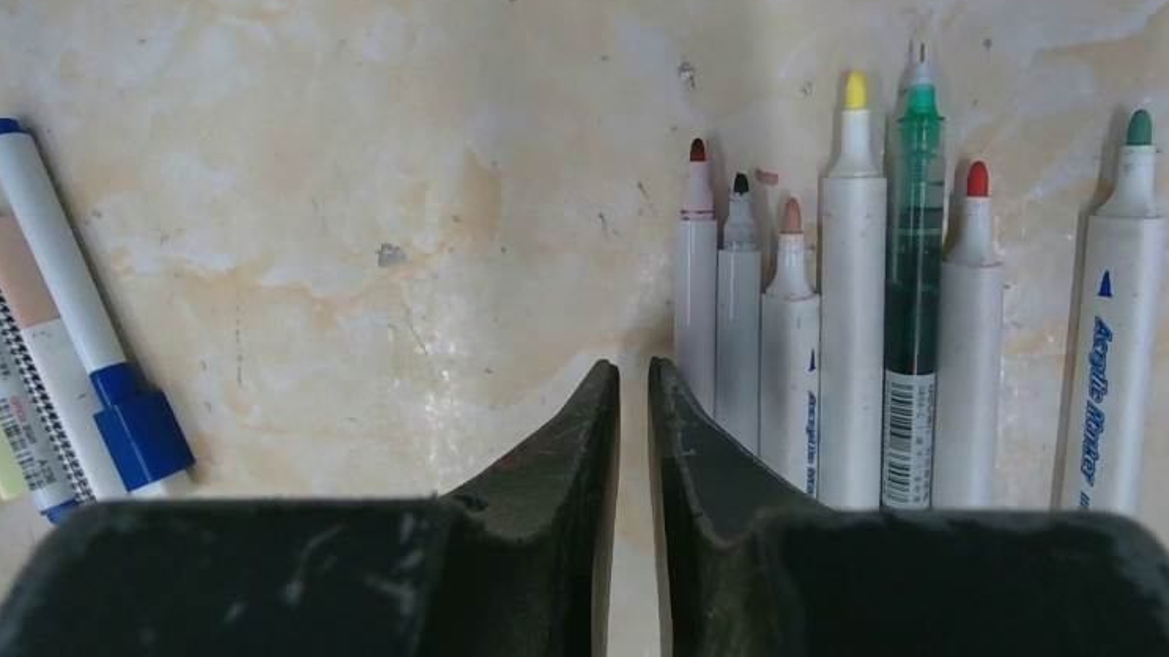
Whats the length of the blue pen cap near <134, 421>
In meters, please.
0.033 m.

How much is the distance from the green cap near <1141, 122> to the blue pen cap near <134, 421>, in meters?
0.246 m.

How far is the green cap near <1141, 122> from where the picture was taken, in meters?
0.126 m.

